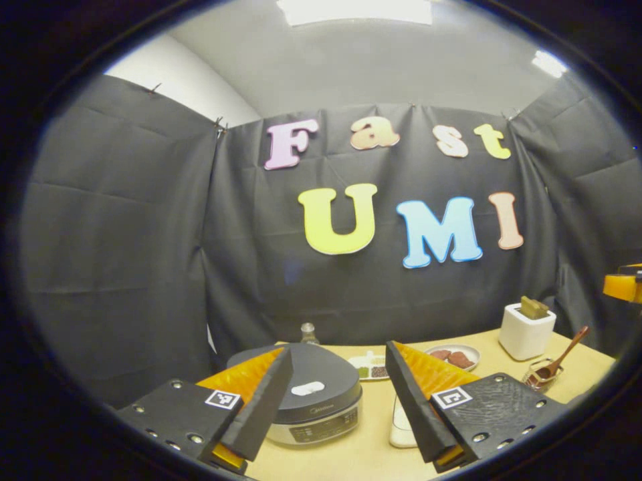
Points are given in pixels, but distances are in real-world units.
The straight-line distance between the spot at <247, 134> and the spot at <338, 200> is 85.8cm.
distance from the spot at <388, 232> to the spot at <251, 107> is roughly 319.7cm
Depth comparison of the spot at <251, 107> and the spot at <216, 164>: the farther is the spot at <251, 107>.
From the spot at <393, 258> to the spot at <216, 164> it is 123.1cm.
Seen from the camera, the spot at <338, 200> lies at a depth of 96.9cm.
